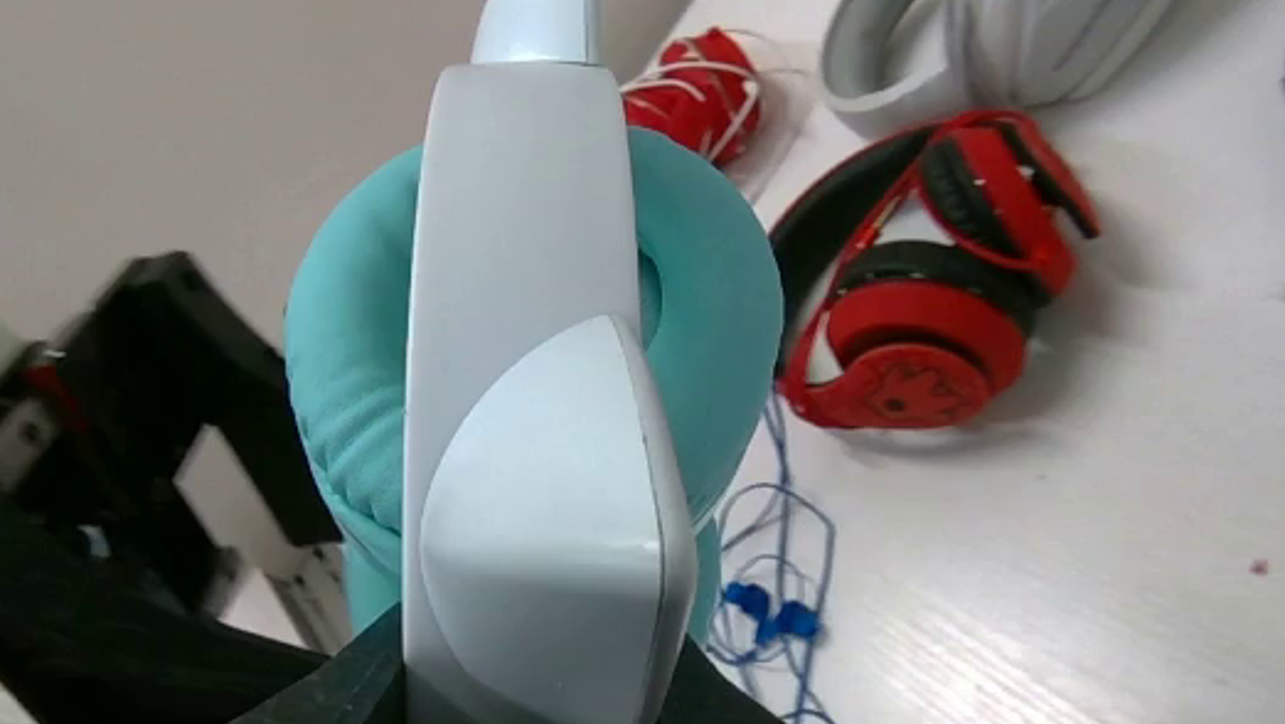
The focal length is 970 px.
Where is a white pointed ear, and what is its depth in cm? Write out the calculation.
Position in the image: (557, 520)
Edge pixels: (426, 588), (691, 522)
Apparent size = √((691 − 426)² + (588 − 522)²) = 273 px
Actual size ≈ 2.8 cm
Distance from the camera = focal length × actual size ÷ apparent size = 970 × 2.8 ÷ 273 = 9.9 cm
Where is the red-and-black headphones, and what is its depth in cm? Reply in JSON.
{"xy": [924, 323], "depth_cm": 39.9}
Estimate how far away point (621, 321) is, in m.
0.112
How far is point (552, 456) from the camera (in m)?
0.101
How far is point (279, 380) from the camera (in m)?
0.284
